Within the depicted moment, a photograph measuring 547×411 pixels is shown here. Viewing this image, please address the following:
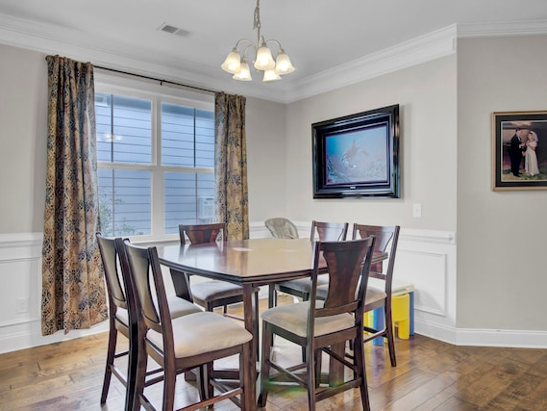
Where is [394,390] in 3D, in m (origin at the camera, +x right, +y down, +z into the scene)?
(0.76, 1.16, 2.36)

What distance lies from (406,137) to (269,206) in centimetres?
185

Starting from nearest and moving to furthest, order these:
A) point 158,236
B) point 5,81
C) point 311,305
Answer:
point 311,305 < point 5,81 < point 158,236

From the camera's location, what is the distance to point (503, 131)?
307 centimetres

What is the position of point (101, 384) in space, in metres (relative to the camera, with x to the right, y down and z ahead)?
(-1.12, 1.16, 2.45)

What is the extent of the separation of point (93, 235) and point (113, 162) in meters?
0.75

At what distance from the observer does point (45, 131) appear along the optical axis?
3154 millimetres

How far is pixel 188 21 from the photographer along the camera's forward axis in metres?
3.04

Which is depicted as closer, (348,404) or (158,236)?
(348,404)

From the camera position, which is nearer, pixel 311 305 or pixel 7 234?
pixel 311 305

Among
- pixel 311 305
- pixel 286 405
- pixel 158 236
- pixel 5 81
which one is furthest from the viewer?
pixel 158 236

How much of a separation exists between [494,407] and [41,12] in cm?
408

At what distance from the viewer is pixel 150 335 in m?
1.85

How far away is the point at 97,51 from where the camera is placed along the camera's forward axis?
3.40m

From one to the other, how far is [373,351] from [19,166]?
318cm

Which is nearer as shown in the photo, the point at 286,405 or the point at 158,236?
the point at 286,405

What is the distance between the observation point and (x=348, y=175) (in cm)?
404

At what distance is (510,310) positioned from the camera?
3.08 m

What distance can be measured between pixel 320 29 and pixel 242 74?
1090 mm

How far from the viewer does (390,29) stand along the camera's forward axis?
317cm

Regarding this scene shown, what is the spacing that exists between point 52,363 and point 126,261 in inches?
60.1

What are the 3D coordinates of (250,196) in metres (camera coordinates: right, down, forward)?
(-0.27, -0.10, 4.50)

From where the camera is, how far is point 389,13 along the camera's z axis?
2.90 meters
